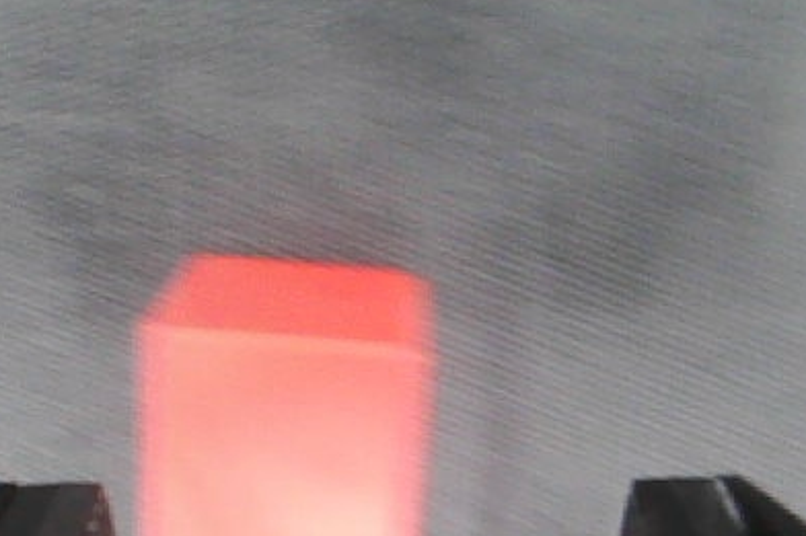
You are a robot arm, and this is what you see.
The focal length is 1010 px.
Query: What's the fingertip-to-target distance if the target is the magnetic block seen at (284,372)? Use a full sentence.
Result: The Euclidean distance from the gripper fingertips to the magnetic block seen at (284,372) is 0.8 inches.
